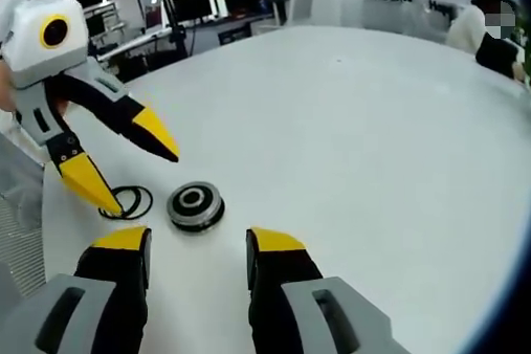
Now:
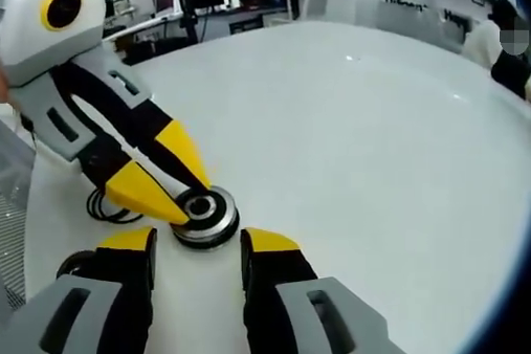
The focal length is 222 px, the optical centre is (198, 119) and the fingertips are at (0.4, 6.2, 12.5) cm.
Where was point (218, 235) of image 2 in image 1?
[207, 219]
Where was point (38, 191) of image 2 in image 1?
[50, 203]
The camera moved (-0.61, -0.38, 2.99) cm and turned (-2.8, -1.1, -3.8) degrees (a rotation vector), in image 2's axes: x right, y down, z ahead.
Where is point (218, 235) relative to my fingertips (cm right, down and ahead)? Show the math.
Match in image 1: (207, 219)
Lens distortion: too large to triangulate
Depth by eye ~ 11.2 cm
Right of the camera ~ 1.1 cm
Down from the camera ~ 6.5 cm
From the fingertips = (right, down, depth) - fingertips = (1.1, 6.5, 11.2) - (0.4, 6.2, 12.5) = (0.7, 0.3, -1.3) cm
Is that point where the fingertips would close? yes
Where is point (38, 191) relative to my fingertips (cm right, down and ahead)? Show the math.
Match in image 1: (50, 203)
Lens distortion: too large to triangulate
Depth by eye ~ 18.8 cm
Right of the camera ~ -17.6 cm
Down from the camera ~ 7.9 cm
From the fingertips = (right, down, depth) - fingertips = (-17.6, 7.9, 18.8) - (0.4, 6.2, 12.5) = (-18.0, 1.7, 6.3) cm
Is that point where the fingertips would close? no
